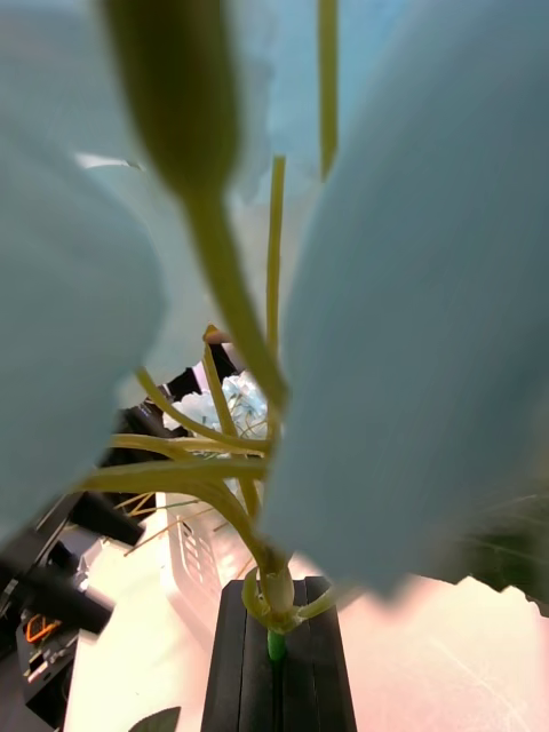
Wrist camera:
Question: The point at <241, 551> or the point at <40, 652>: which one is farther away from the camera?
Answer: The point at <40, 652>

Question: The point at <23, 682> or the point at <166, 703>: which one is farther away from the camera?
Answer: The point at <23, 682>

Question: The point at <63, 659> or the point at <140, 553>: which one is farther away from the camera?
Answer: The point at <63, 659>

